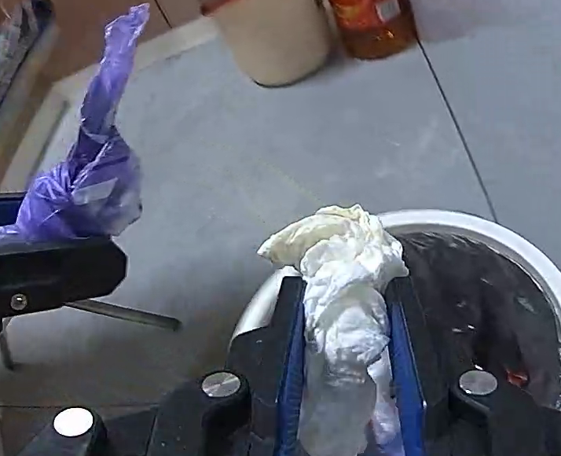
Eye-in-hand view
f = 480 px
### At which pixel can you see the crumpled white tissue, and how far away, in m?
(344,315), 0.108 metres

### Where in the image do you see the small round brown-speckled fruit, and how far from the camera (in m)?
not in view

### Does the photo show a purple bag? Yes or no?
yes

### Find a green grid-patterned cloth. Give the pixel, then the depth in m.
green grid-patterned cloth not found

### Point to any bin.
(556,292)

